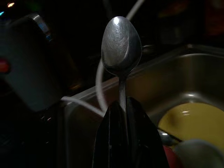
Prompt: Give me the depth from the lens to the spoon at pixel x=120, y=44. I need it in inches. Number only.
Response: 4.9

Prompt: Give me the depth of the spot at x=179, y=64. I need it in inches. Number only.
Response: 17.1

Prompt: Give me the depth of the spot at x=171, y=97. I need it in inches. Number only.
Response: 19.2

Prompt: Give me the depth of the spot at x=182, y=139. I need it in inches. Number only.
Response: 14.3

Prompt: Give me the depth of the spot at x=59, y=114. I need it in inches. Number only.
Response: 14.3

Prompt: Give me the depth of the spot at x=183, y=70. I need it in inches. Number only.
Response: 17.6

